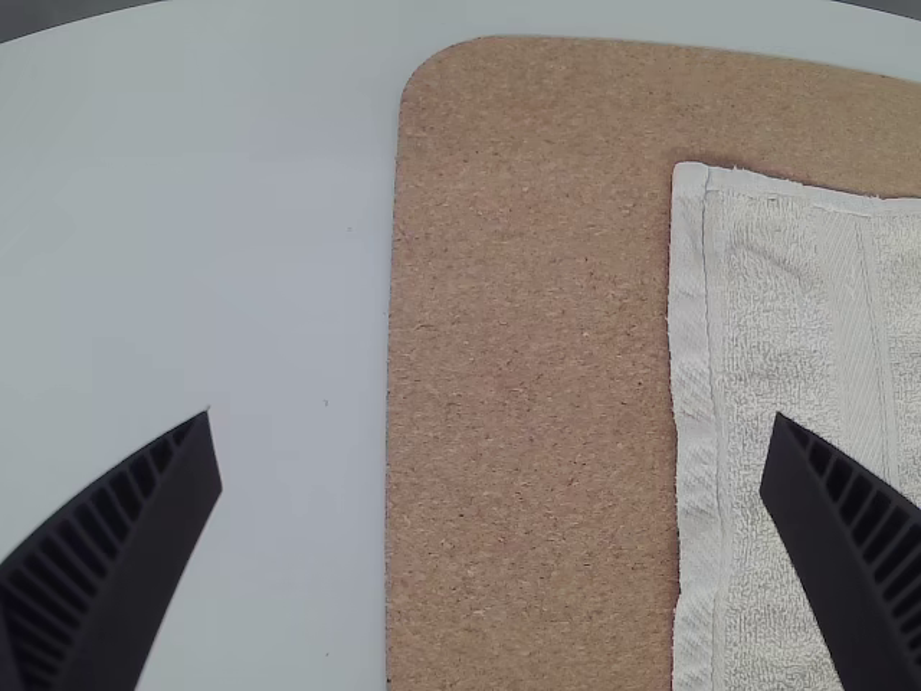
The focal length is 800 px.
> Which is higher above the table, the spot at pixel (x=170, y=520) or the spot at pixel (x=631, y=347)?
the spot at pixel (x=170, y=520)
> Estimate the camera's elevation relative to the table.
~10.0 inches
